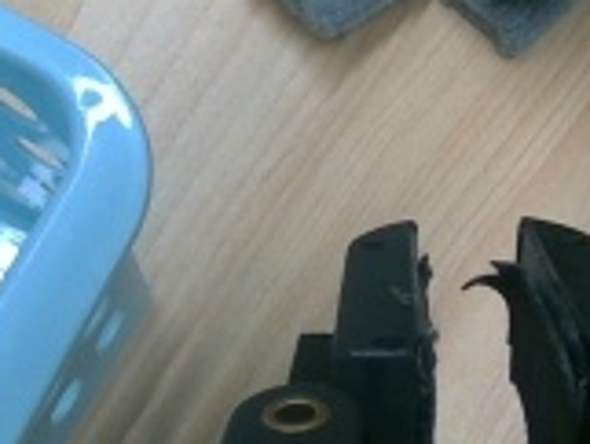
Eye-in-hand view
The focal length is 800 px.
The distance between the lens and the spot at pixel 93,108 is 10.2 cm.
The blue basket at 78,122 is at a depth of 10.2 cm.
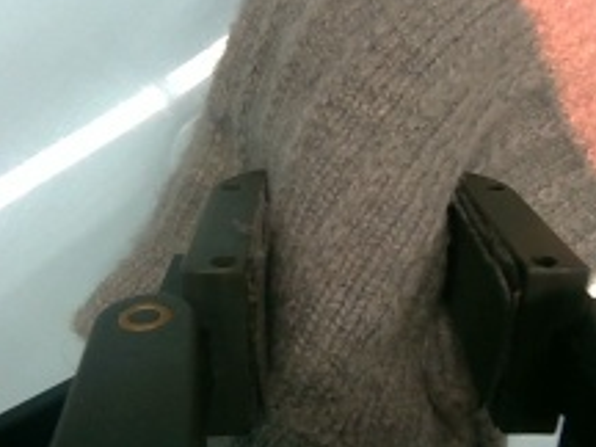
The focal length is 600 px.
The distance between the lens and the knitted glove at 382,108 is 9.5 cm.
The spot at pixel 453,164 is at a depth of 9.5 cm.
